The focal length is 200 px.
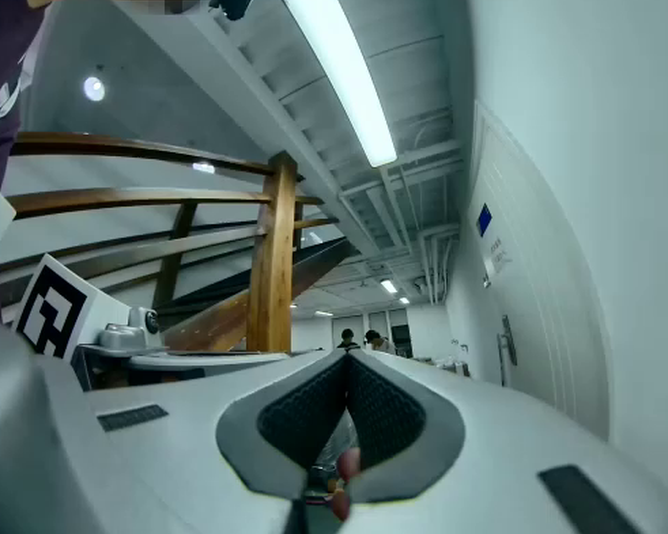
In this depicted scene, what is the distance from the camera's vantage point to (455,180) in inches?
68.18

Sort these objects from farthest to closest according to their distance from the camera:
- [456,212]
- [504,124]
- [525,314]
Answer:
[456,212] → [525,314] → [504,124]

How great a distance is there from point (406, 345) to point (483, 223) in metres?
4.16

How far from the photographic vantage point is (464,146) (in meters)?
1.19

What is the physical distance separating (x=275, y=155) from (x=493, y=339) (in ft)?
8.00

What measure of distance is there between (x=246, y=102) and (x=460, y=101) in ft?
4.47

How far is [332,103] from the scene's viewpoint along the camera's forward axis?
1190mm

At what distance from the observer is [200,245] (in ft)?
2.37

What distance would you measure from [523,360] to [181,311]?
6.990 ft

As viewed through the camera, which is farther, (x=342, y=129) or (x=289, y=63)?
(x=342, y=129)

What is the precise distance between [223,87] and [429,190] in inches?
80.07

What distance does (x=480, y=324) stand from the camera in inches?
77.73

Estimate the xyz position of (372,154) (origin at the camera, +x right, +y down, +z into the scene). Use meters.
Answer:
(0.249, -0.758, 1.241)

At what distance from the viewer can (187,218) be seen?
74.08 inches

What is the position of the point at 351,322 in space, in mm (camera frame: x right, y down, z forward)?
(416, 1356, 4938)

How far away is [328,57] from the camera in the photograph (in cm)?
67.7

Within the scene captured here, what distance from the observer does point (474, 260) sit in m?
1.84

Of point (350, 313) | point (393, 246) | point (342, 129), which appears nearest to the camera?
point (342, 129)

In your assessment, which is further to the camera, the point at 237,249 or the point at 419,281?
the point at 419,281

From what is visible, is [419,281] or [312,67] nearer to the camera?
[312,67]

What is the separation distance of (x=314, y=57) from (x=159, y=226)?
1.98m

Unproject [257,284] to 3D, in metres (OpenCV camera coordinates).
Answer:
(-0.372, 0.090, 0.989)

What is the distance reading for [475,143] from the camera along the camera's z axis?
0.95 m
